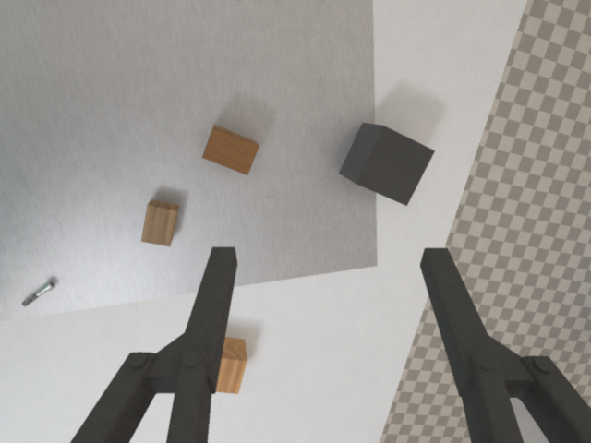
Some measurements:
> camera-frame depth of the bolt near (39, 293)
about 39.6 centimeters
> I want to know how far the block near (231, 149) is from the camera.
about 35.3 centimeters
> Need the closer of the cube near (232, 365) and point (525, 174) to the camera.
the cube near (232, 365)
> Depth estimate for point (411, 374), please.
about 162.5 centimeters
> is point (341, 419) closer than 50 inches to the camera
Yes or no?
yes
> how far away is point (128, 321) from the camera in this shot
about 43.0 centimeters
